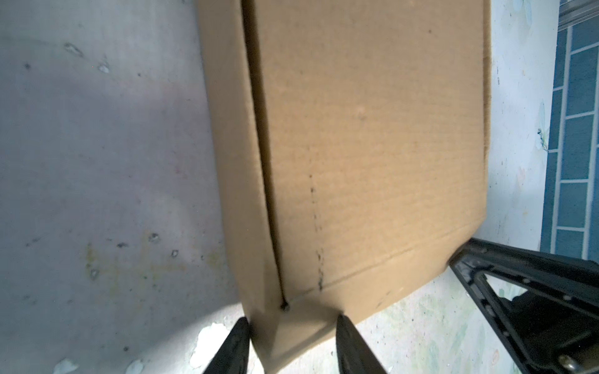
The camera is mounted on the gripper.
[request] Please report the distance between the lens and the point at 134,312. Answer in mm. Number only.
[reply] 91
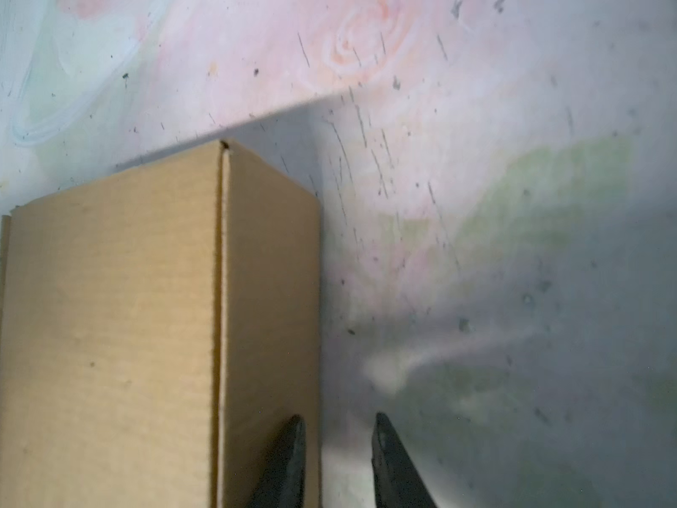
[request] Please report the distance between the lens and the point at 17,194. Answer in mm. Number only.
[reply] 269
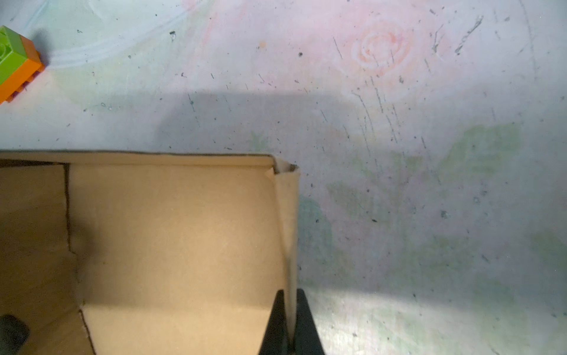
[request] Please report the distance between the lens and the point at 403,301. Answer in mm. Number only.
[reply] 126
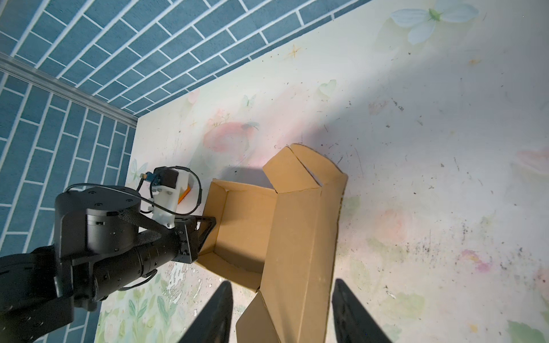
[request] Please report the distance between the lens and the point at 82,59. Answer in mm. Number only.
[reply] 517
